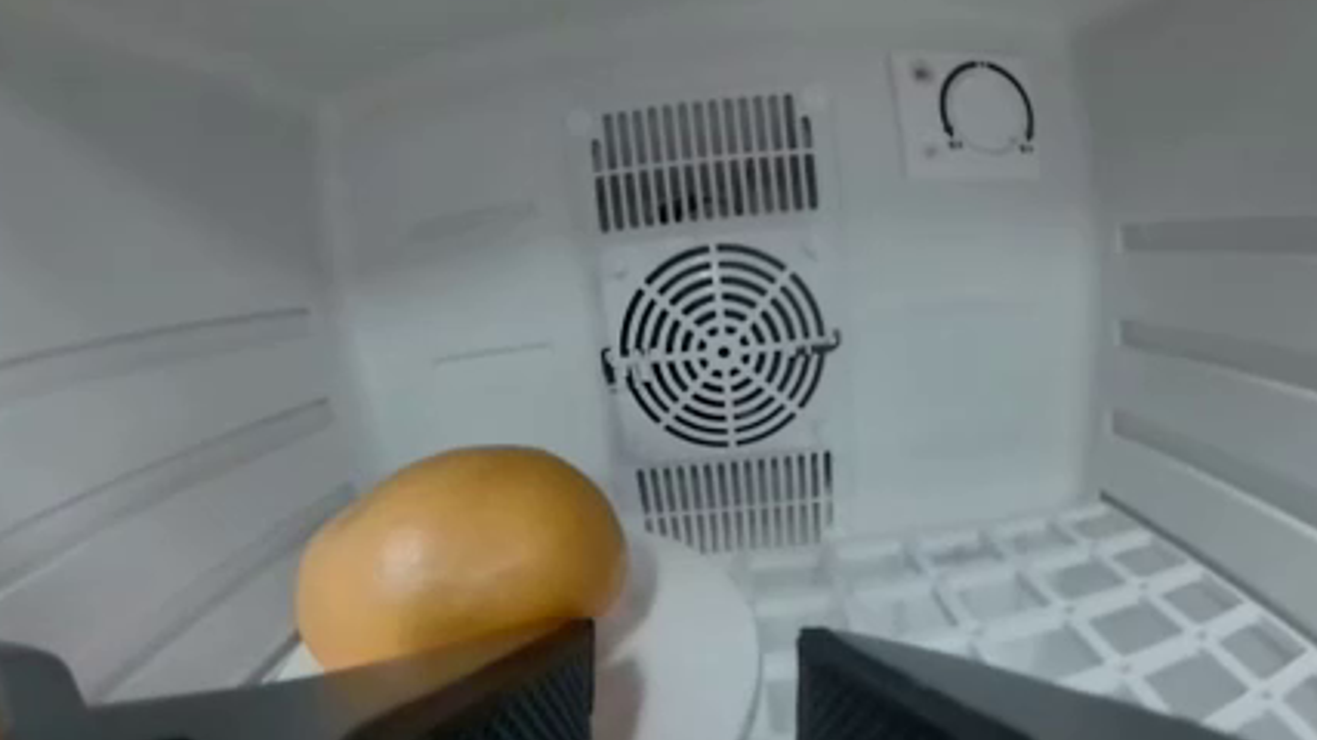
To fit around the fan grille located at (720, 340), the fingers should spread 8 centimetres.
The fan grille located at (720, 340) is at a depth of 18 centimetres.
